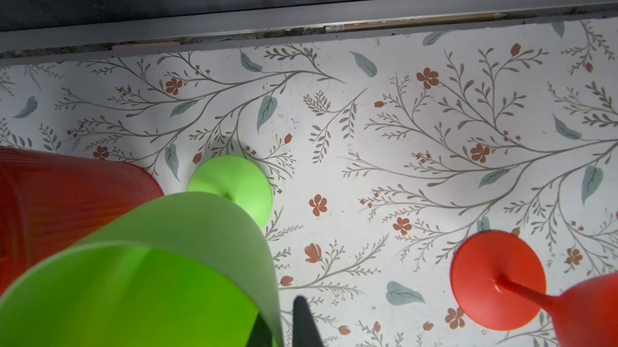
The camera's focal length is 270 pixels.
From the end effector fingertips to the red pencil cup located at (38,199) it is 12.7 cm.
